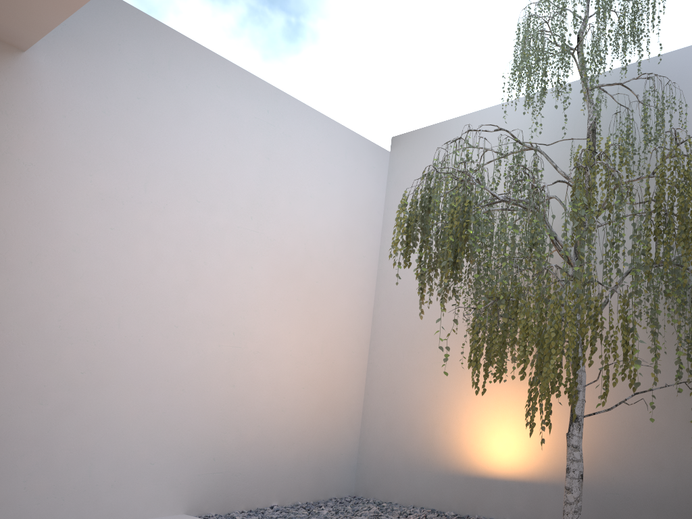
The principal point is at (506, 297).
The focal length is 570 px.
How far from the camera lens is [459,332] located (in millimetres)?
4672

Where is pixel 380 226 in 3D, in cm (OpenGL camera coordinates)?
(-121, 68, -541)

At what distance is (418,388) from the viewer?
4788mm

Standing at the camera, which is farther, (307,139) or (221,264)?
(307,139)

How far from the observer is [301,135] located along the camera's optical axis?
185 inches

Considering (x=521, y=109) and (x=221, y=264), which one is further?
(x=521, y=109)

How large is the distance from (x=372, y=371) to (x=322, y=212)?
1469mm

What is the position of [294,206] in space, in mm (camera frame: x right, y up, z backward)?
(-1729, 741, -4603)

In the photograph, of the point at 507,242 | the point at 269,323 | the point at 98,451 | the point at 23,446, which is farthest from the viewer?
the point at 269,323

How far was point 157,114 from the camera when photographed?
12.3 feet

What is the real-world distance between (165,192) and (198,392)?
135 cm

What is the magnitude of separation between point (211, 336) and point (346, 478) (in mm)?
1734

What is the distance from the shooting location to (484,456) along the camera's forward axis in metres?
4.31

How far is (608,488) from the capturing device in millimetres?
3745

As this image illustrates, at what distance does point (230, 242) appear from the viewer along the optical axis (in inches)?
162

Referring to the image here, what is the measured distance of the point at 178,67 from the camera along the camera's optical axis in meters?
3.88

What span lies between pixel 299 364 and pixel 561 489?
2.29 meters

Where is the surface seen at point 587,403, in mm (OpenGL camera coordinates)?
(580, -734, -3941)

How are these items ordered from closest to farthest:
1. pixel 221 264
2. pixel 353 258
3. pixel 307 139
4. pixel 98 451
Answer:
pixel 98 451
pixel 221 264
pixel 307 139
pixel 353 258

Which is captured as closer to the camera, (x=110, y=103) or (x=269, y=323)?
(x=110, y=103)

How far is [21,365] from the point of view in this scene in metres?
3.07

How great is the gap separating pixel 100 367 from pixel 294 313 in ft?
4.60

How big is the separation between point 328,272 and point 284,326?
2.05 feet
